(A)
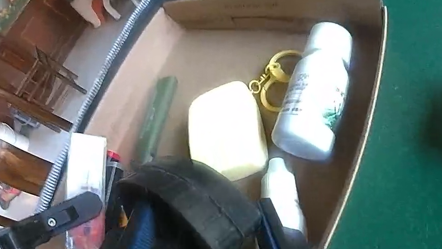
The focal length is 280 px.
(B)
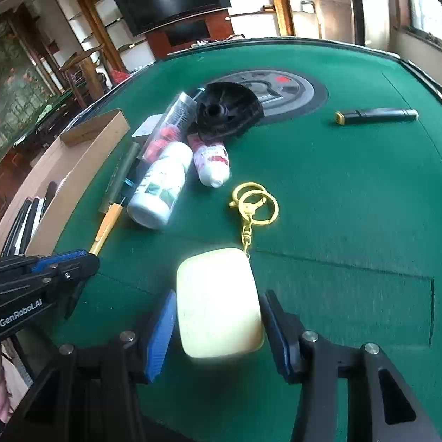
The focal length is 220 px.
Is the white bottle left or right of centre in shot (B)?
left
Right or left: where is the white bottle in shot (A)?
right
